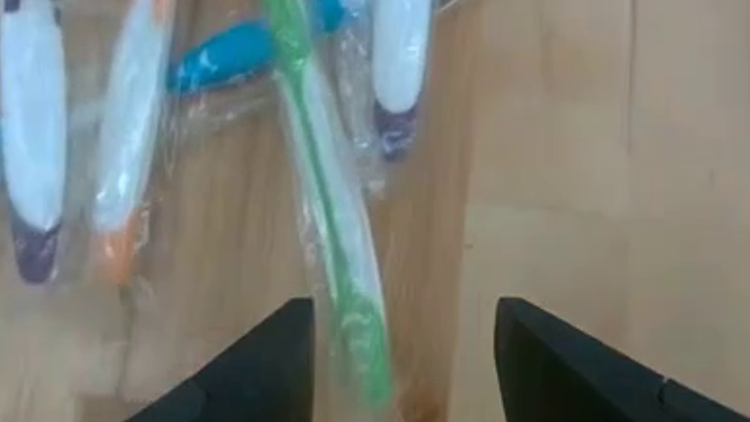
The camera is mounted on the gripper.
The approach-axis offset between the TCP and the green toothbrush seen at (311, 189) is 5.1 centimeters.
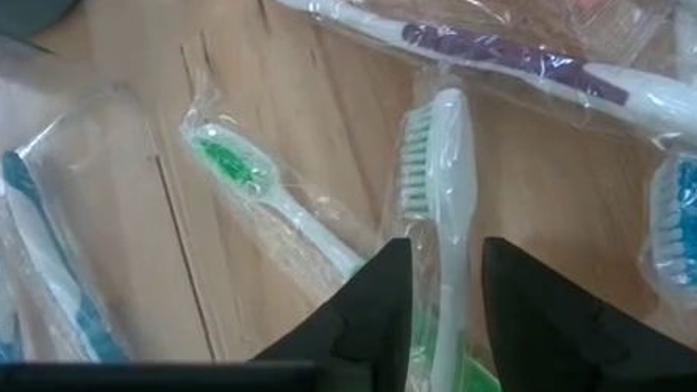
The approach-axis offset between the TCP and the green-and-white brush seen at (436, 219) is 1.4 centimeters.
